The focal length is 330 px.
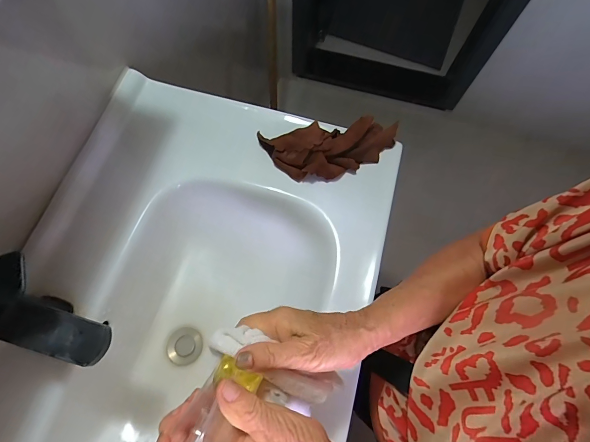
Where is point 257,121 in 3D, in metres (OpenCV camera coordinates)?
(-0.060, -0.160, 0.522)

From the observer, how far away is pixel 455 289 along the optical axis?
325mm

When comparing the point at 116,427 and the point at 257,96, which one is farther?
the point at 257,96

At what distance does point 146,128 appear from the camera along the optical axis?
0.549m

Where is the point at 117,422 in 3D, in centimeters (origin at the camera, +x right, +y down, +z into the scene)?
(-25.5, 28.9, 46.9)

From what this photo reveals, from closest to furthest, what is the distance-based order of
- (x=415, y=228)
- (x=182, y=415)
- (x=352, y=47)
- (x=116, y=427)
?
(x=182, y=415), (x=116, y=427), (x=352, y=47), (x=415, y=228)

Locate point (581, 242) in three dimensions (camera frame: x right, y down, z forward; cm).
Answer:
(19.6, 1.5, 22.3)

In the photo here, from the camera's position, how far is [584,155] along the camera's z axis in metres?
1.442

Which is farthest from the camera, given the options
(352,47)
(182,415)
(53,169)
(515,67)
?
(352,47)

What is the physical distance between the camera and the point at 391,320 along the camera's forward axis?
11.38 inches

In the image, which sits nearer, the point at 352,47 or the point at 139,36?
the point at 139,36

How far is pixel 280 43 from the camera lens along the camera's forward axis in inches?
50.91

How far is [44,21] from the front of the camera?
21.18 inches

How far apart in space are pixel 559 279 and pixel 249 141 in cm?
43.3

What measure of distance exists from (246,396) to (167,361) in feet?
1.206

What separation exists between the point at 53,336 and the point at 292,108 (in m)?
1.366

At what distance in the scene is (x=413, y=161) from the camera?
1.491 m

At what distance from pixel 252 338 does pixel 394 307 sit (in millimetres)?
129

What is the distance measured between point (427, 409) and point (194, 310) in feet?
1.274

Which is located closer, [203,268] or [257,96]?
[203,268]

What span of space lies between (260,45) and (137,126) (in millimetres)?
690

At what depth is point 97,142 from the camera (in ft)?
1.722

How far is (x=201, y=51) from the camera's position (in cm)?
118.9
